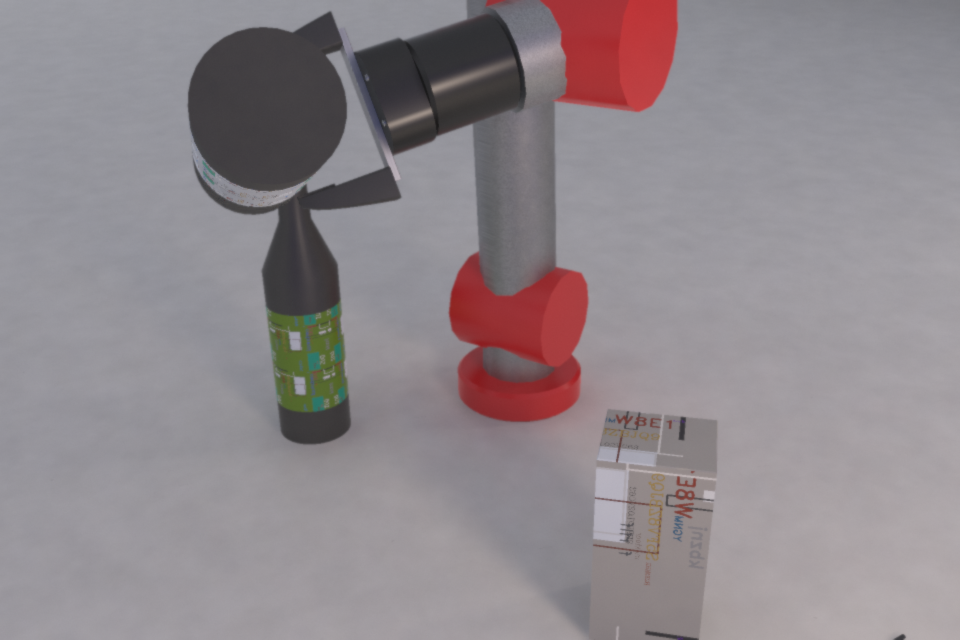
Question: Check whether the distance from the camera to the bottle located at (x=306, y=329) exceeds 2000 millimeters. (yes/no)
Answer: No

Question: Check whether the distance from the camera to the box located at (x=652, y=526) exceeds 320 millimeters. (yes/no)
Answer: Yes

Question: Check whether the distance from the camera to point (x=339, y=404) exceeds 2000 millimeters. (yes/no)
Answer: No

Question: Check whether the distance from the camera to point (x=52, y=83) exceeds 1300 millimeters. (yes/no)
Answer: Yes

Question: Check whether the distance from the camera to point (x=209, y=226) exceeds 720 millimeters. (yes/no)
Answer: Yes

Question: Check whether the distance from the camera to point (x=5, y=433) exceeds 800 millimeters. (yes/no)
Answer: Yes

Question: the depth at point (x=568, y=339)? Give it in mm. Reply in plain English.
Answer: Roughly 1071 millimeters.

